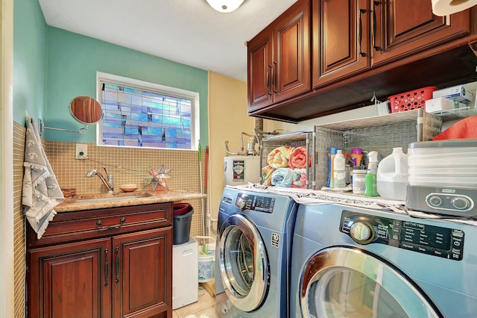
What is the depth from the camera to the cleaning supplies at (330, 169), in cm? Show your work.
Edges: (333, 147), (327, 187)
Physical size across the line of sight ~ 26.8 cm
Apparent size = sqrt((333 - 327)**2 + (187 - 147)**2) = 40 px
Focal length ~ 210 px
Distance from the camera = focal length * physical size / apparent size = 210 * 26.8 / 40 = 140.7 cm
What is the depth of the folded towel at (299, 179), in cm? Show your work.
Edges: (299, 168), (299, 188)
Physical size across the line of sight ~ 13.8 cm
Apparent size = 188 - 168 = 20 px
Distance from the camera = focal length * physical size / apparent size = 210 * 13.8 / 20 = 144.9 cm
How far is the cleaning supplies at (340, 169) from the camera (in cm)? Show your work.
Edges: (339, 149), (339, 189)
Physical size across the line of sight ~ 24.4 cm
Apparent size = 189 - 149 = 40 px
Distance from the camera = focal length * physical size / apparent size = 210 * 24.4 / 40 = 128.1 cm
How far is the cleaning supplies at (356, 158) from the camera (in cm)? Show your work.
Edges: (356, 147), (356, 166)
Physical size across the line of sight ~ 12.3 cm
Apparent size = 166 - 147 = 19 px
Distance from the camera = focal length * physical size / apparent size = 210 * 12.3 / 19 = 135.9 cm
